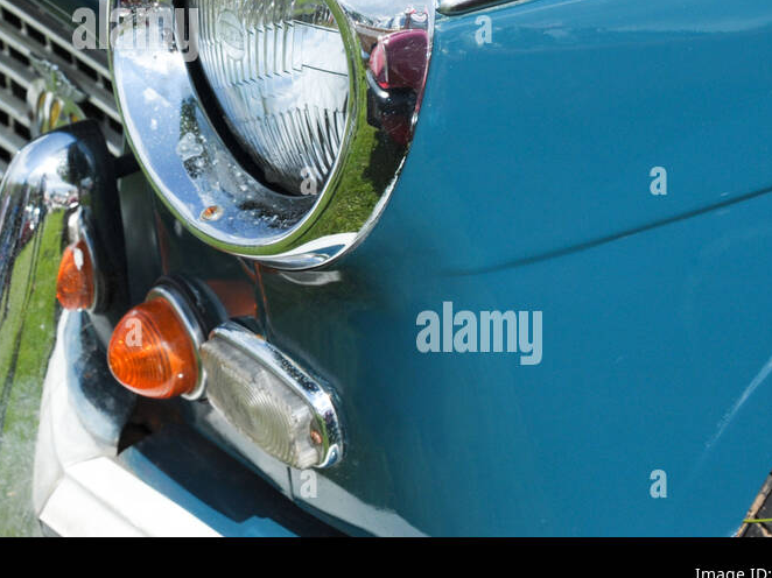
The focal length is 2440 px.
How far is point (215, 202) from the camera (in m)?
1.152
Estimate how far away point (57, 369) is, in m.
1.278
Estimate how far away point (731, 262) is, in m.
1.128
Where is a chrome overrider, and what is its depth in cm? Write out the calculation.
Location: (35, 339)
Endpoints: (2, 534), (72, 125)
Apparent size = √((72 - 2)² + (534 - 125)²) = 415 px
Physical size ≈ 21.6 cm
Distance from the camera = focal length × physical size / apparent size = 2440 × 21.6 / 415 = 127.0 cm
